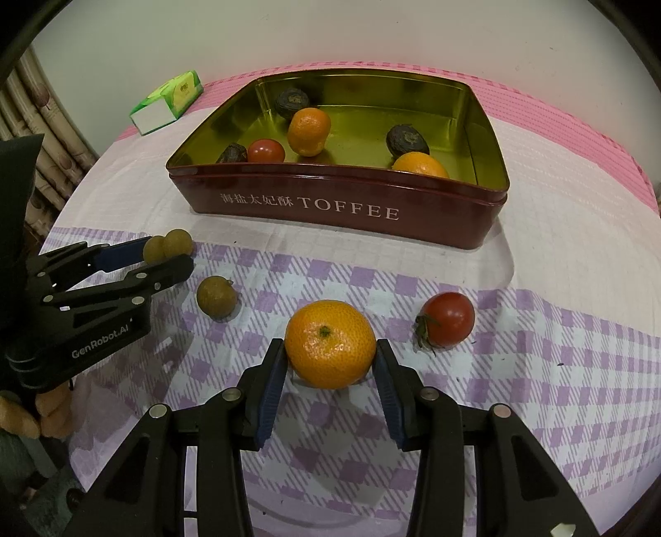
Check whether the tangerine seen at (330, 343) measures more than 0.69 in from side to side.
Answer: Yes
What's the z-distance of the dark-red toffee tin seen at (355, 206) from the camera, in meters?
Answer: 0.142 m
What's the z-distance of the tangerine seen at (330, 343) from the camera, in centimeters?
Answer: 10.1 cm
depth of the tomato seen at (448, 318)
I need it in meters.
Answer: 0.107 m
